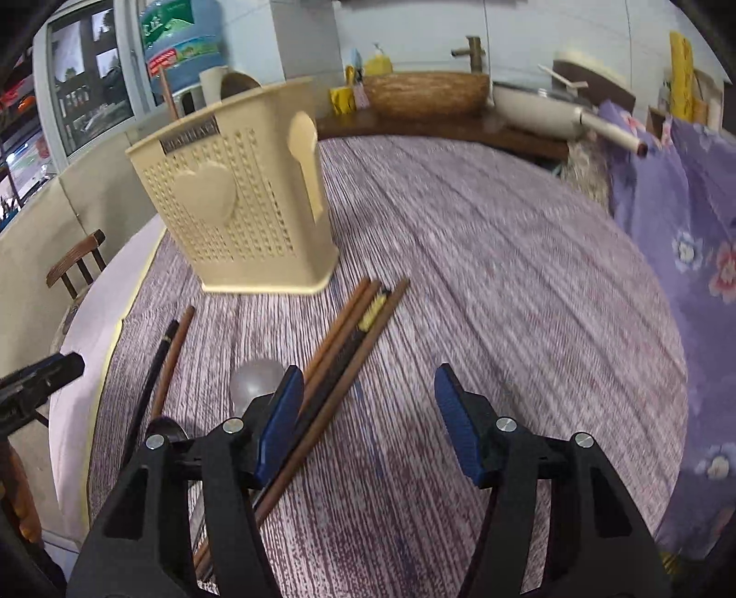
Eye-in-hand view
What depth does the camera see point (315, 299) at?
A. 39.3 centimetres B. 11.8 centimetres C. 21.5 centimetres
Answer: C.
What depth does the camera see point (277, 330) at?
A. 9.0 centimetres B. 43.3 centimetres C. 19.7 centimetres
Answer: C.
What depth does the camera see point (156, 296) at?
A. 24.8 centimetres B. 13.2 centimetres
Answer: A.
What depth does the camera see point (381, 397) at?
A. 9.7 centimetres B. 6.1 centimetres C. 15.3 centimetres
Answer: C.
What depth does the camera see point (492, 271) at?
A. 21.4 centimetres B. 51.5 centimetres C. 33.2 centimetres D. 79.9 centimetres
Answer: A.
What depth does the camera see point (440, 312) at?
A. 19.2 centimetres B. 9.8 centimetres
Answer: A.
